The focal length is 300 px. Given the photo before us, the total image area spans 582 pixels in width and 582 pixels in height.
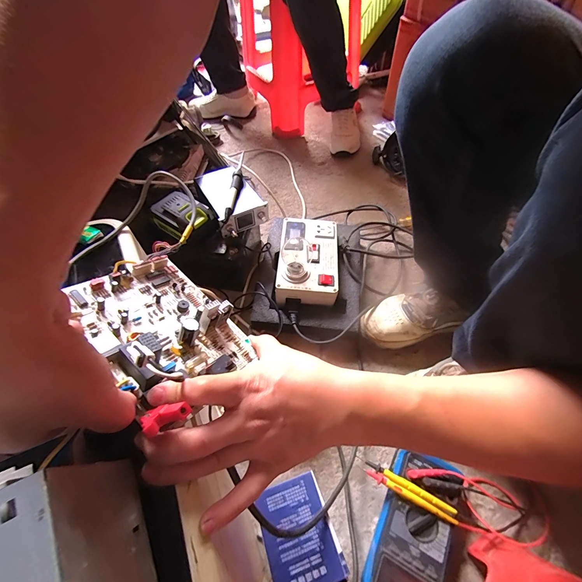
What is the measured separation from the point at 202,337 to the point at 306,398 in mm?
123

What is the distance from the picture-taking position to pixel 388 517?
407 mm

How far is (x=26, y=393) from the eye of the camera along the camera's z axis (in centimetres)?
13.7

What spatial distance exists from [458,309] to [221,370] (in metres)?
0.44

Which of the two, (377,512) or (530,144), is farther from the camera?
(377,512)

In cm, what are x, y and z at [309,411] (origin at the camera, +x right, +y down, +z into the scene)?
(1.4, 9.3, 22.9)

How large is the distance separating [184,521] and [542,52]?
0.44 m

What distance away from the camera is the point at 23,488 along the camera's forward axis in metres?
0.12

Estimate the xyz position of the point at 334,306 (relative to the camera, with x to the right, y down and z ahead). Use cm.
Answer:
(8.7, 3.1, 58.9)

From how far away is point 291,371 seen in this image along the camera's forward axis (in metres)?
0.24

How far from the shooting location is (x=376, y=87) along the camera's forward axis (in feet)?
3.97

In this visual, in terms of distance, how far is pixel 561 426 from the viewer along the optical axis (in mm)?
201

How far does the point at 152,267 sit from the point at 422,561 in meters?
0.49

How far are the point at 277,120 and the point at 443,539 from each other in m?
1.12

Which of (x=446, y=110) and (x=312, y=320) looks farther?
(x=312, y=320)

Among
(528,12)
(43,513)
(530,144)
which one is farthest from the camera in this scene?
(530,144)

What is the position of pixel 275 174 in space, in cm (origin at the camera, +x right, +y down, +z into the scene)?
(-4.9, -36.7, 92.7)

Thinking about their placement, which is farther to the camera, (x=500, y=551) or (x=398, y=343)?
(x=398, y=343)

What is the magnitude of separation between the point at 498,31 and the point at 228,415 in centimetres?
36.1

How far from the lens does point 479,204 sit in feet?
1.10

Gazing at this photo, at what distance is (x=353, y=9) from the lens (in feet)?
2.96

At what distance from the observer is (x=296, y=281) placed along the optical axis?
1.861 feet

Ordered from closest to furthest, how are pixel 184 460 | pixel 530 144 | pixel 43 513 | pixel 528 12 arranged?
pixel 43 513 < pixel 184 460 < pixel 528 12 < pixel 530 144
